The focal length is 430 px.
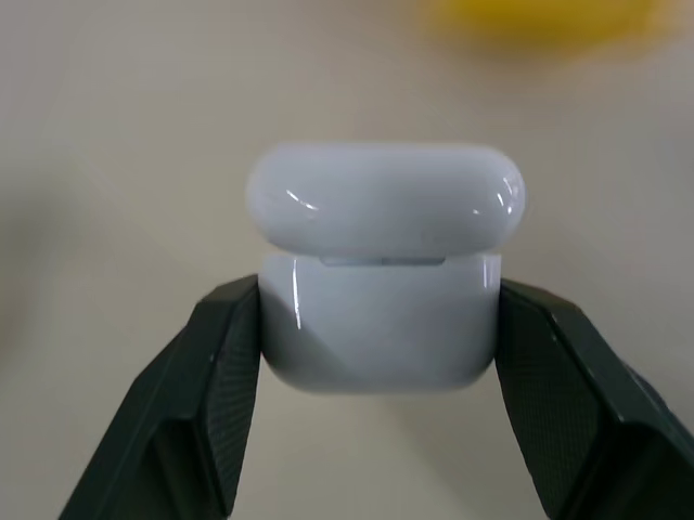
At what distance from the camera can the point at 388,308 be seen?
82 millimetres

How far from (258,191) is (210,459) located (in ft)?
0.146

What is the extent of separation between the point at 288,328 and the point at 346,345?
12 mm

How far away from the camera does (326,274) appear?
8.4 centimetres

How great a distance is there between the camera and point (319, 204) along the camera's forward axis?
75 millimetres

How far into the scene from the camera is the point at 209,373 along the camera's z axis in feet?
0.211

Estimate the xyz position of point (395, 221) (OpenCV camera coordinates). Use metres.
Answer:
(0.009, -0.008, 0.076)

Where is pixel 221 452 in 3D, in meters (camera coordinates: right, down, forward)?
(-0.019, 0.029, 0.066)

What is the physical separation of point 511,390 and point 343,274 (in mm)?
39

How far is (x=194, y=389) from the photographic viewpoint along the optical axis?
0.204ft

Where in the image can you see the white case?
(380, 272)

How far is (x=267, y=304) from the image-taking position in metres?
0.087

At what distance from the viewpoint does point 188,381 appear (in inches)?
2.49

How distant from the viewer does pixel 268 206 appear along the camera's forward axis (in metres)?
0.076
